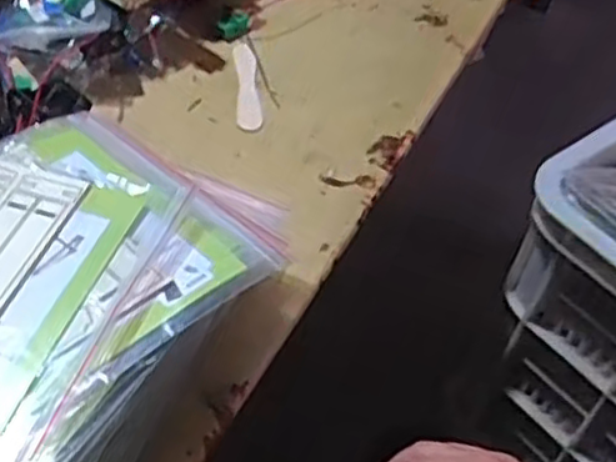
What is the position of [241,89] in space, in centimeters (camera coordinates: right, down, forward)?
(-4.6, -9.6, 58.0)

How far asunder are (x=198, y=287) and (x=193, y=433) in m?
0.082

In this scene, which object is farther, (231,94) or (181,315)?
(231,94)

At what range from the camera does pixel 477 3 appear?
0.662m

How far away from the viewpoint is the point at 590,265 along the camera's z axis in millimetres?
654

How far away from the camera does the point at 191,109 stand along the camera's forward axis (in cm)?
57.1

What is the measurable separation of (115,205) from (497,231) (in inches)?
41.88

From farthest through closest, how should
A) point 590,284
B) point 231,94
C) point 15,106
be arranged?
point 590,284, point 231,94, point 15,106

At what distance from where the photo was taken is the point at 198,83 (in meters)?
0.588

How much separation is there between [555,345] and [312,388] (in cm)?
26.4

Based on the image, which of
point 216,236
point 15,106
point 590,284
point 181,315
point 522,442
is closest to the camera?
point 181,315

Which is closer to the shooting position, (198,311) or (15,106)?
(198,311)

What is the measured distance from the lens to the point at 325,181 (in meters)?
0.531

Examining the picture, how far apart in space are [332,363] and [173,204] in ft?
1.670

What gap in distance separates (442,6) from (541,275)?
22.6cm

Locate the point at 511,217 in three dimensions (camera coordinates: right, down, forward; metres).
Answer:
(0.316, -0.017, 1.378)

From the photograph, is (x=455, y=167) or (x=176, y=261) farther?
(x=455, y=167)

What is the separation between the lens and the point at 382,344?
861 millimetres

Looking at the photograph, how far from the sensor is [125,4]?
55.8 centimetres

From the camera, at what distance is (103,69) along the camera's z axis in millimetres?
564

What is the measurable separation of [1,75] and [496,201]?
98.5 centimetres

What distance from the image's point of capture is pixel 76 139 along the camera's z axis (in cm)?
43.7

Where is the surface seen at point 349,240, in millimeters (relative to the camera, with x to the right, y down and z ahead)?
(23, 6, 496)
